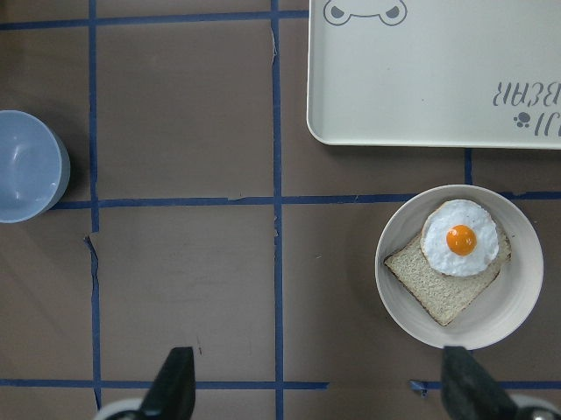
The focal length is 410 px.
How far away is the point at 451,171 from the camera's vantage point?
1.685ft

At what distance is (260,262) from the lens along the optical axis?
524 mm

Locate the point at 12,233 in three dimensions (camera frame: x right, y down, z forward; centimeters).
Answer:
(-35.9, 2.9, 53.9)

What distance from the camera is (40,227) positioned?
1.762 feet

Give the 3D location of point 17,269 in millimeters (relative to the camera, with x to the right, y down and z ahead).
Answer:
(-352, 76, 539)

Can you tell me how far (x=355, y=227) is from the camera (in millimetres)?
518

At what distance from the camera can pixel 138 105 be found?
53.1 centimetres

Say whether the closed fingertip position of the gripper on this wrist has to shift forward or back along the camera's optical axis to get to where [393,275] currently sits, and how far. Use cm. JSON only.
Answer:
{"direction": "forward", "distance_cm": 34.5}

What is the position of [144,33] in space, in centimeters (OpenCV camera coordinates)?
(-18.1, -23.3, 53.0)

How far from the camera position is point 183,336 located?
1.735 ft

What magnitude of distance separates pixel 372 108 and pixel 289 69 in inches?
4.60

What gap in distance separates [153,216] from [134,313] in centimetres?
13.0

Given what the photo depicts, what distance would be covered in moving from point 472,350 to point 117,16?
629 millimetres

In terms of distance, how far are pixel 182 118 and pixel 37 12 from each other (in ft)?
0.799

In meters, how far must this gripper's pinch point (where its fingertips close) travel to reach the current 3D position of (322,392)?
0.402

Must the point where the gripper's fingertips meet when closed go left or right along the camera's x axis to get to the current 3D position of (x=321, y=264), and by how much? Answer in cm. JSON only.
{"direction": "right", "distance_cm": 3.7}

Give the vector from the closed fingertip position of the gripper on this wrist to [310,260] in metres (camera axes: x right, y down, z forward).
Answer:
(0.023, 0.005, 0.361)

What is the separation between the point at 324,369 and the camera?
20.48 inches

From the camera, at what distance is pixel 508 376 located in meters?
0.511

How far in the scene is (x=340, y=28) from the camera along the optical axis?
0.517m

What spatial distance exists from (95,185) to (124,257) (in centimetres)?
10.1

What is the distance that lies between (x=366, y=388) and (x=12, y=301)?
18.86 inches
